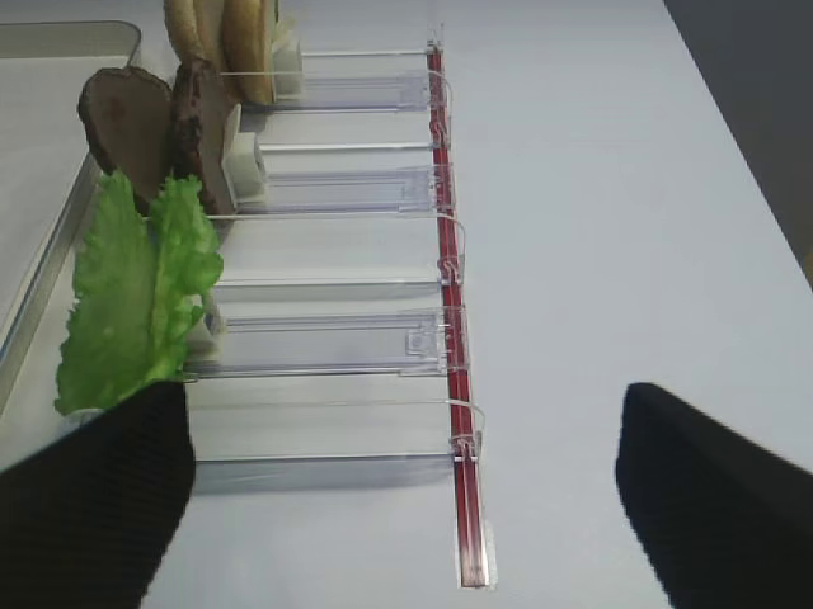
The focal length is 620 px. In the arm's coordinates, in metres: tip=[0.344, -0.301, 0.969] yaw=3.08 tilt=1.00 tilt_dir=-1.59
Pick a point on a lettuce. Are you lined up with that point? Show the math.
Lettuce: at (134, 298)
Spot straight below the gripper: (432, 582)
Gap right in the picture ~ -0.103 m
Gap up in the picture ~ 0.077 m
Picture right, in the arm's axes = (cos(yaw), sin(yaw)) = (cos(3.08), sin(3.08)) = (-0.998, 0.062)
Picture up, in the arm's axes = (-sin(yaw), cos(yaw)) = (-0.062, -0.998)
Move = gap right * picture right + gap up * picture up = -0.103 * (-0.998, 0.062) + 0.077 * (-0.062, -0.998) = (0.098, -0.083) m
Goal = tip + move = (0.344, -0.301) + (0.098, -0.083) = (0.442, -0.384) m
Length of the move = sqrt(0.098**2 + (-0.083)**2) = 0.128 m
Lined up (within 0.02 m)? 0.128 >= 0.02, so no
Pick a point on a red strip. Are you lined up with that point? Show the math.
Red strip: at (445, 254)
Spot straight below the gripper: (432, 582)
Gap right in the picture ~ 0.012 m
Gap up in the picture ~ 0.180 m
Picture right, in the arm's axes = (cos(yaw), sin(yaw)) = (cos(3.08), sin(3.08)) = (-0.998, 0.062)
Picture up, in the arm's axes = (-sin(yaw), cos(yaw)) = (-0.062, -0.998)
Move = gap right * picture right + gap up * picture up = 0.012 * (-0.998, 0.062) + 0.180 * (-0.062, -0.998) = (-0.023, -0.179) m
Goal = tip + move = (0.344, -0.301) + (-0.023, -0.179) = (0.321, -0.480) m
Length of the move = sqrt((-0.023)**2 + (-0.179)**2) = 0.180 m
Lined up (within 0.02 m)? 0.180 >= 0.02, so no
